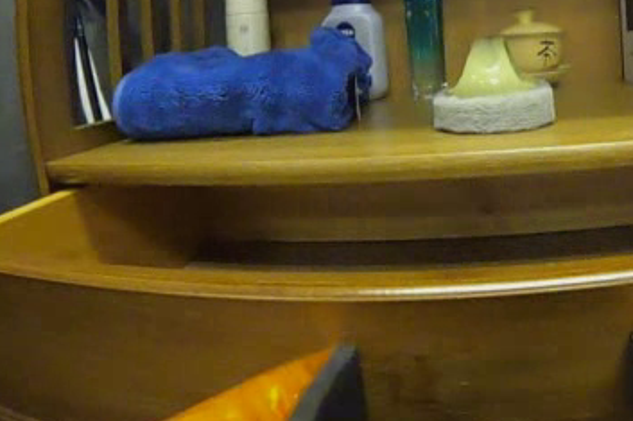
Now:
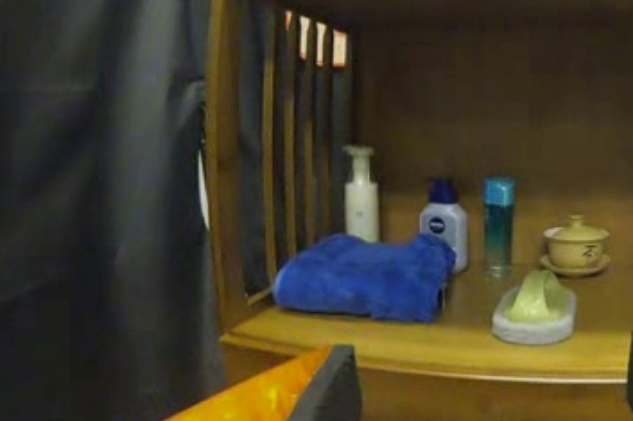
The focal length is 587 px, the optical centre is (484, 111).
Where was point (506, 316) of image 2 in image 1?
[453, 93]
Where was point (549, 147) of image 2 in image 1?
out of view
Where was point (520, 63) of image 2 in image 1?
out of view
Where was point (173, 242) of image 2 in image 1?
hidden
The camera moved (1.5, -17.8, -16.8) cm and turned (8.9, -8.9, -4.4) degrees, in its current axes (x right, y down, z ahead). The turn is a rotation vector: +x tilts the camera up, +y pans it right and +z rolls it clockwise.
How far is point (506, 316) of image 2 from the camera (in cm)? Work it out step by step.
Same point in image 1: (453, 93)
Lens distortion: too large to triangulate
Estimated depth ≈ 52.9 cm
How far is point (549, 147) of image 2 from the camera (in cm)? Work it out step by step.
Same point in image 1: out of view, so can't triangulate
Estimated depth ≈ 84.0 cm
